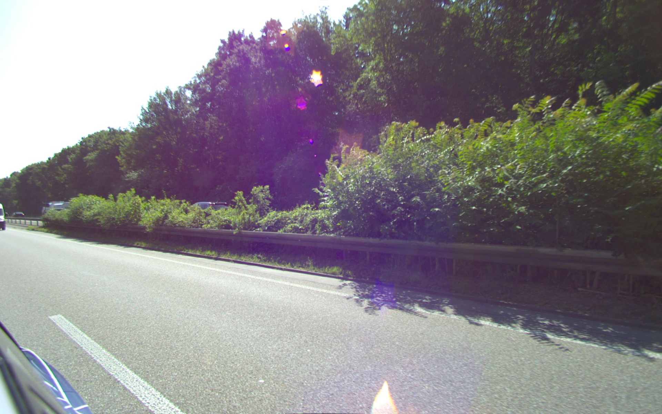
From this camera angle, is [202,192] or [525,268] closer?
[525,268]

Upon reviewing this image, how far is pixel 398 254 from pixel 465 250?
4.96 feet

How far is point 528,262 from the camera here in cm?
550

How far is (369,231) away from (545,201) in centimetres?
345

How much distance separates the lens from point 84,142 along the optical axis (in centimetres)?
7936

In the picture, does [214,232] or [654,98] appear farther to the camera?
[214,232]

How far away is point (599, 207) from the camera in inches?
187

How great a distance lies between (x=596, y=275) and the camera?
204 inches

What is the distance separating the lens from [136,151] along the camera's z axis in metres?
50.6

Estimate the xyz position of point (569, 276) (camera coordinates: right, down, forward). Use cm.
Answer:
(390, 109, 551)

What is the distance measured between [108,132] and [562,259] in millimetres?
87517

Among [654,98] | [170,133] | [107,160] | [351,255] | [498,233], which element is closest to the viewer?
[654,98]

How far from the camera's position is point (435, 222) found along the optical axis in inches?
276

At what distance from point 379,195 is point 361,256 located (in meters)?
1.98

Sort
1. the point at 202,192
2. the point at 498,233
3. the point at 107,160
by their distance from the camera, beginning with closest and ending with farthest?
the point at 498,233, the point at 202,192, the point at 107,160

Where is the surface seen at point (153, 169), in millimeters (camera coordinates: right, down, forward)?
(-25860, -5342, 51781)

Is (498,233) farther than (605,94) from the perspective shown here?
Yes

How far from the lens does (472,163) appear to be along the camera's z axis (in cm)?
753

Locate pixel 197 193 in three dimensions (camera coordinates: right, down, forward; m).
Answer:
(-17.53, -1.64, 46.75)

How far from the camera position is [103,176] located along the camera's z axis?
71.7 metres

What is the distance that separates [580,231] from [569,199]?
573 mm

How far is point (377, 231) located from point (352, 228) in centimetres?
130

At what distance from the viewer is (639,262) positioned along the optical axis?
4.67 meters
